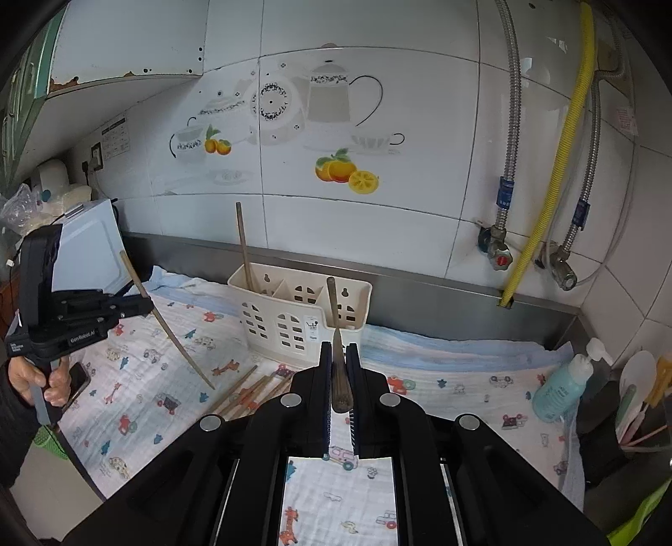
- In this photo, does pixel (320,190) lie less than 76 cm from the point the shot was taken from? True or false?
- true
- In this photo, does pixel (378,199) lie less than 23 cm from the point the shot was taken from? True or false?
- false
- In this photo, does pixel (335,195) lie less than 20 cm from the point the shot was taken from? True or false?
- false
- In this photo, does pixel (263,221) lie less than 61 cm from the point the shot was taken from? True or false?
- true
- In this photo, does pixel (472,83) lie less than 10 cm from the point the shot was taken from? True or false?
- false
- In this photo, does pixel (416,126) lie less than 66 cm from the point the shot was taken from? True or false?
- true
